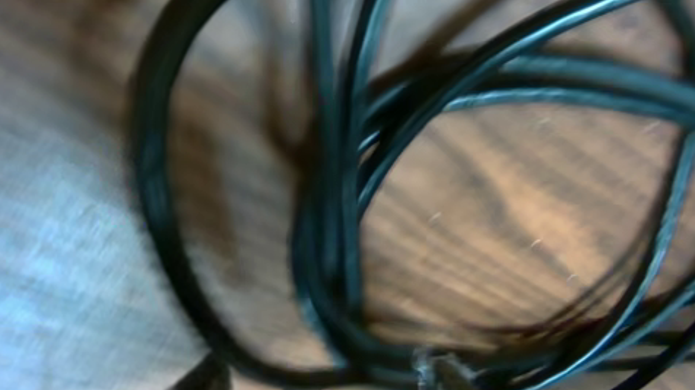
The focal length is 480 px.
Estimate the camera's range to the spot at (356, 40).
84 millimetres.

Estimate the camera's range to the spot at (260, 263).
105 millimetres.

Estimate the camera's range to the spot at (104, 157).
82 millimetres.

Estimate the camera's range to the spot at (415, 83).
92 millimetres.

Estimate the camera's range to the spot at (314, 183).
98 millimetres.

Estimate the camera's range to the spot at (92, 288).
95 millimetres.

